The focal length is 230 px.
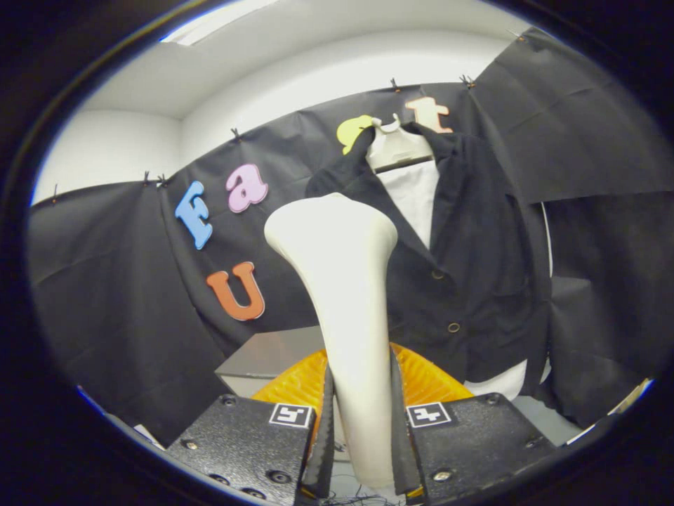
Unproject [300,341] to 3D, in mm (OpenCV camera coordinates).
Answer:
(-125, 328, 677)

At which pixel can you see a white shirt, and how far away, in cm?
(415, 193), 39.6 cm

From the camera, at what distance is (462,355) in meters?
0.356

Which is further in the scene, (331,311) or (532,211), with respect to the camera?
(532,211)

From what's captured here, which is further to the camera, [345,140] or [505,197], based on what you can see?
[345,140]

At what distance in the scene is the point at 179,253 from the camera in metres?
0.967

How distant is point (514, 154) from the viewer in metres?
0.665

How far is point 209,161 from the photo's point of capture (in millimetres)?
920

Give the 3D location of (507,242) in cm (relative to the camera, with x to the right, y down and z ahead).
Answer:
(32.2, -2.4, 34.2)

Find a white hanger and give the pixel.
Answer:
(395,144)

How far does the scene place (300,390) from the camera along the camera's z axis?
8.7 centimetres

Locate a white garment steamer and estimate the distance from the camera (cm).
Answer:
[348,281], 12.3 cm

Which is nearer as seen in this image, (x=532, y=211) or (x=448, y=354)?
(x=448, y=354)

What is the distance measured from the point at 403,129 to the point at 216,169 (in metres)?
0.915

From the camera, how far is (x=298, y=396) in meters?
0.083

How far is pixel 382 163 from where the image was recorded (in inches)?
16.37

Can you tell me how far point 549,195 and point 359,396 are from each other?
0.980 m

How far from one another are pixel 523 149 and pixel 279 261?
3.881 ft

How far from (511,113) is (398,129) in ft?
2.328

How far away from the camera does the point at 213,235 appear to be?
0.947 m
